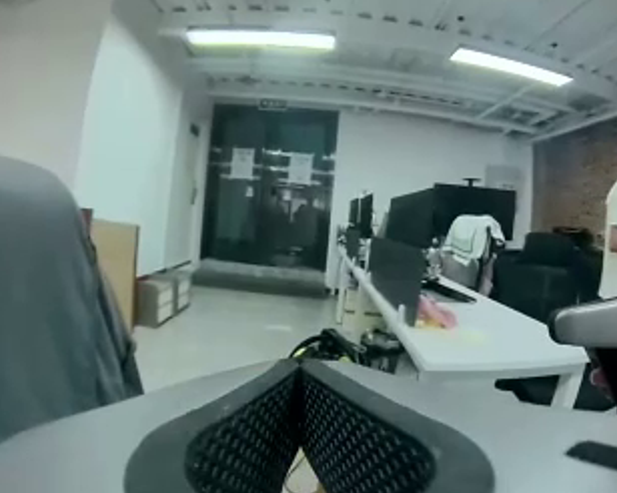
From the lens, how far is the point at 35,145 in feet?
5.299

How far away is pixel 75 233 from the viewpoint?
0.414 m

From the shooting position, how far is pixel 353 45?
107.69 inches

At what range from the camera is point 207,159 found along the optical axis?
416.0 cm

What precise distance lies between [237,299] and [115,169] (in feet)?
7.053

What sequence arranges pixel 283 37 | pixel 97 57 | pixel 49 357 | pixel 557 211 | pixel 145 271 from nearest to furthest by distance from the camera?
pixel 49 357 → pixel 97 57 → pixel 283 37 → pixel 145 271 → pixel 557 211

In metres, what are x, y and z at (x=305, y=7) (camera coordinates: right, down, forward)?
(-0.008, -2.071, 2.162)

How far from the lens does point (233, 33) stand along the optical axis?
1.952 metres

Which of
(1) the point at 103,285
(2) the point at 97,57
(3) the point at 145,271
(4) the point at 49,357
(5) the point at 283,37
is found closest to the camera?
(4) the point at 49,357

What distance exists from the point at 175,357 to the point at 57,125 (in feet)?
6.099

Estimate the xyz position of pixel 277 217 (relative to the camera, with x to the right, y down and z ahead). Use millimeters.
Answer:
(-442, -409, 4276)

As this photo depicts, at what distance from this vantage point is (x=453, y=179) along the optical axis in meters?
4.176

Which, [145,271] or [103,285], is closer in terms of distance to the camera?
[103,285]

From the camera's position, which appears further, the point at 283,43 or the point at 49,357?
the point at 283,43

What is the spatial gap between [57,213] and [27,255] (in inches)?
3.37

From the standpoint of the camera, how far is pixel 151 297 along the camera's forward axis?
243.4 cm

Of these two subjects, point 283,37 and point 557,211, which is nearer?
point 283,37

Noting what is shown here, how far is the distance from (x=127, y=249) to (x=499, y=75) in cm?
422.6

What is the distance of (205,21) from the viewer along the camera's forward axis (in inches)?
88.55

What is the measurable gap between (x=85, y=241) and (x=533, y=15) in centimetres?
327.3

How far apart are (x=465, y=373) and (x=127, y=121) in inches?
106.21

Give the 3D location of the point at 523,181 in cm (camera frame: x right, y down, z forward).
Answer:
(335.5, -93.7, 411.1)

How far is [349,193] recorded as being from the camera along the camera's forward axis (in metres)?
4.183
